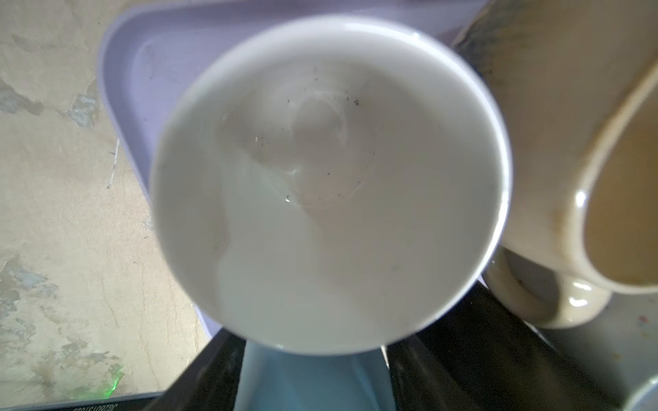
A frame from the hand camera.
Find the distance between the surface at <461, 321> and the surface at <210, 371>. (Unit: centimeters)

11.3 cm

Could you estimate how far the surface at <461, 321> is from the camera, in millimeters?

113 mm

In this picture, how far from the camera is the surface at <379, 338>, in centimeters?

7.4 cm

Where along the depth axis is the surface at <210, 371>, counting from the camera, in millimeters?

67 mm

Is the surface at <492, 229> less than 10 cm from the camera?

yes

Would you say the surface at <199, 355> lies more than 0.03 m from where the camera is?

yes

